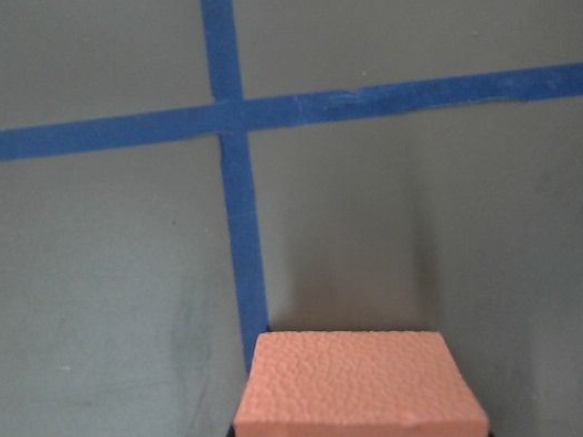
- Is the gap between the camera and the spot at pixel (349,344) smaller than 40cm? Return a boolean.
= true
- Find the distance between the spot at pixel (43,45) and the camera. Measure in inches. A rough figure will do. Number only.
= 7
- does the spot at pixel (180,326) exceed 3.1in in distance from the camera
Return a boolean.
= true
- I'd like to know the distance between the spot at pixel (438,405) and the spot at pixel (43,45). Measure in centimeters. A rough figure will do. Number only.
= 16
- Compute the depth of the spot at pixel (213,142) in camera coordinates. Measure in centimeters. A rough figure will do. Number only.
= 17
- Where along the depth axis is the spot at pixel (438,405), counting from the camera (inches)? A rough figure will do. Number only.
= 5
